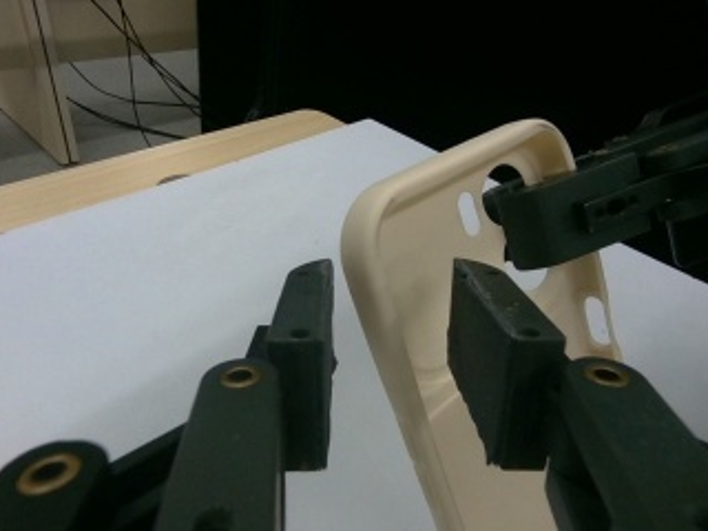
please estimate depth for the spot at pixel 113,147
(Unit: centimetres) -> About 169.5 cm.
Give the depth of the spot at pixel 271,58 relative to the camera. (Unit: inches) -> Maybe 53.0 in.
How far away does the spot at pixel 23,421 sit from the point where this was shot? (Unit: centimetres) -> 23.2 cm.
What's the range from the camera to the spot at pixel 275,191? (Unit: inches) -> The spot at pixel 275,191 sits about 16.8 in away.
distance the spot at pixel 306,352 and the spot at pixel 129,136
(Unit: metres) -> Estimated: 1.955 m.
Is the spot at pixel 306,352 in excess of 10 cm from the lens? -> no
